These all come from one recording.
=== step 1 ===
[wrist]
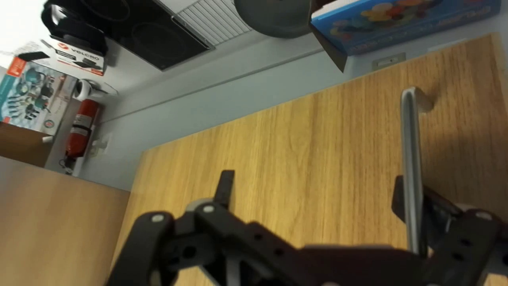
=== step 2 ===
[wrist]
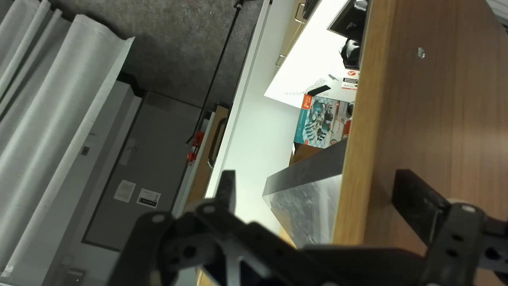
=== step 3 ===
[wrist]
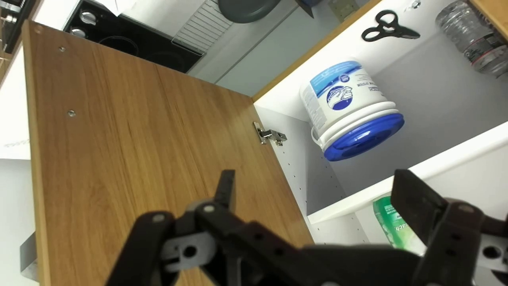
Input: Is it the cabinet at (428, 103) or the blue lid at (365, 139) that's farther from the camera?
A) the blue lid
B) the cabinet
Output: B)
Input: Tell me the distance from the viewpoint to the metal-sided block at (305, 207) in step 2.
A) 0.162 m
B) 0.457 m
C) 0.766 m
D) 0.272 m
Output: C)
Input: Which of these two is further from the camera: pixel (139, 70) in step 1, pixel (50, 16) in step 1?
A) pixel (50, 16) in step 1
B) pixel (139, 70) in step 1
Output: B)
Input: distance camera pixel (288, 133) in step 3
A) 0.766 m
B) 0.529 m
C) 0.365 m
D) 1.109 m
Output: A)
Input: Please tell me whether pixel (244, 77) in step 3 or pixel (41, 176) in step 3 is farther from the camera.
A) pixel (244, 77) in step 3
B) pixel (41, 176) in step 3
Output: A)
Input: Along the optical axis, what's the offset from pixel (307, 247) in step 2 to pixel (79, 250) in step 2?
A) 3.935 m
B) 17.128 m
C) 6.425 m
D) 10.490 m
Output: A)
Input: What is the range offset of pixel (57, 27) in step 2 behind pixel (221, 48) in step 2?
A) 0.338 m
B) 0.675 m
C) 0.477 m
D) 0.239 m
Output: C)
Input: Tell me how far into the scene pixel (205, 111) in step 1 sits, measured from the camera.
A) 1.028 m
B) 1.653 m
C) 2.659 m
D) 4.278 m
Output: A)
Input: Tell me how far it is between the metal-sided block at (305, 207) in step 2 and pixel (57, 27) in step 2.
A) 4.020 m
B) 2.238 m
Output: A)
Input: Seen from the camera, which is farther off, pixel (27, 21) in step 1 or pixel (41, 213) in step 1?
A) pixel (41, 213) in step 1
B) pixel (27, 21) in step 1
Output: B)
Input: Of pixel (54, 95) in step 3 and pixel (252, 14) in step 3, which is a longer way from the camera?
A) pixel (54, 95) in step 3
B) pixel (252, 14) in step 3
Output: B)
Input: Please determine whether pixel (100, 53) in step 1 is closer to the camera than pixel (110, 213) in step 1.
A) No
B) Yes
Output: A)
